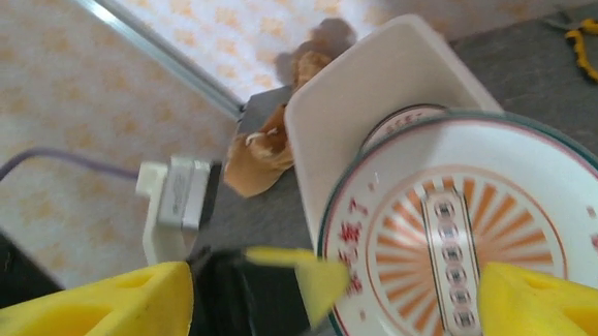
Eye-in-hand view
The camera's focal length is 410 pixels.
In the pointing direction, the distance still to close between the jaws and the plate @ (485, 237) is 114 mm.
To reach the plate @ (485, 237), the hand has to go right.
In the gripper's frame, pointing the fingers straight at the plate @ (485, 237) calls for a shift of 87 mm to the right and 86 mm down.
